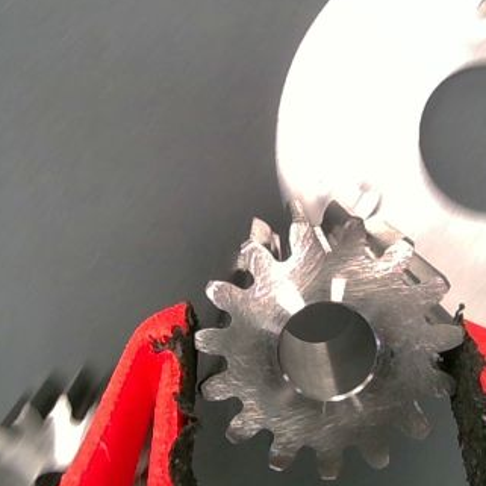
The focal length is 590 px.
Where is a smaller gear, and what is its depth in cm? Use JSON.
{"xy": [327, 352], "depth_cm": 9.8}
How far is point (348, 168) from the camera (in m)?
0.191
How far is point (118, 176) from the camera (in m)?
0.190
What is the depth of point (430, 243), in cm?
19.5
